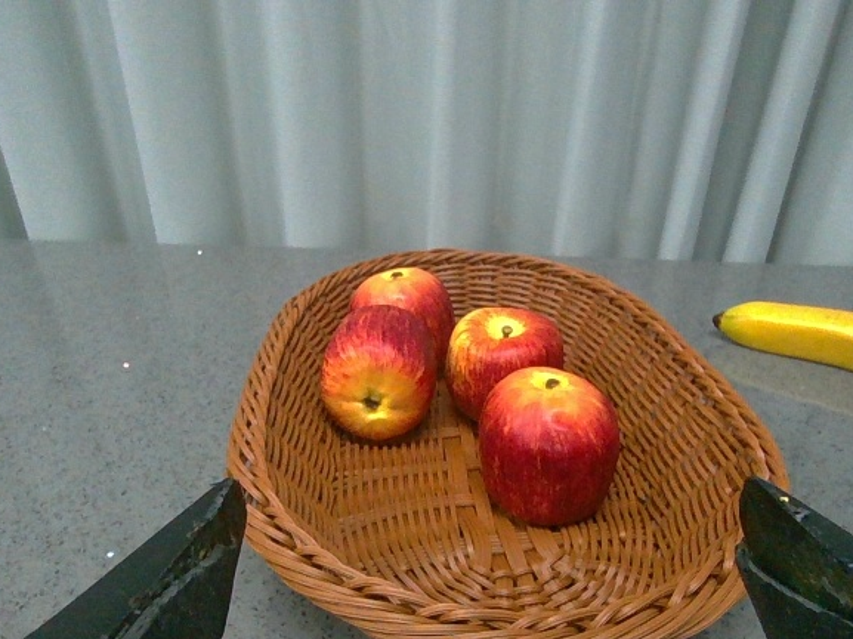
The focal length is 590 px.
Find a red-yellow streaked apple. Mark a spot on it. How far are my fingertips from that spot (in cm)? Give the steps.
Where the fingertips would meet: at (481, 487), depth ≈ 10.2 cm
Red-yellow streaked apple: at (497, 340), depth ≈ 33.0 cm
Ahead = object depth - fingertip depth = 33.0 - 10.2 = 22.8 cm
Right of the fingertips ≈ 2.9 cm
Down from the fingertips ≈ -3.4 cm
Distance = √(ahead² + right² + down²) = √(22.8² + 2.9² + (-3.4)²) = 23.2 cm
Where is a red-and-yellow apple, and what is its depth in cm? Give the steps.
Position in the image: (550, 432)
Edge pixels: (549, 369), (549, 524)
Size in the image = 524 - 369 = 155 px
Real size ≈ 7.3 cm
Distance = focal length · real size / size in the image = 590 · 7.3 / 155 = 27.8 cm
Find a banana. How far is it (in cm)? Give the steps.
Position in the image: (852, 340)
Edge pixels: (806, 358), (819, 307)
Size in the image = √((819 - 806)² + (358 - 307)²) = 53 px
Real size ≈ 4.1 cm
Distance = focal length · real size / size in the image = 590 · 4.1 / 53 = 45.6 cm
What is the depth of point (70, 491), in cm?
31.9
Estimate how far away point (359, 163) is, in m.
0.666
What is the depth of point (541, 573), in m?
0.257
